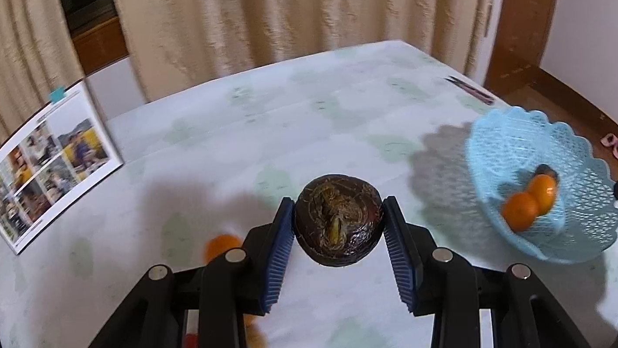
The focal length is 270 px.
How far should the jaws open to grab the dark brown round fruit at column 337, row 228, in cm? 3.5
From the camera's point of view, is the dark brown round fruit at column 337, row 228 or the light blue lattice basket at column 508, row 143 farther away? light blue lattice basket
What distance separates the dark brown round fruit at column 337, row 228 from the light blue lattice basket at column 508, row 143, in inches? 11.6
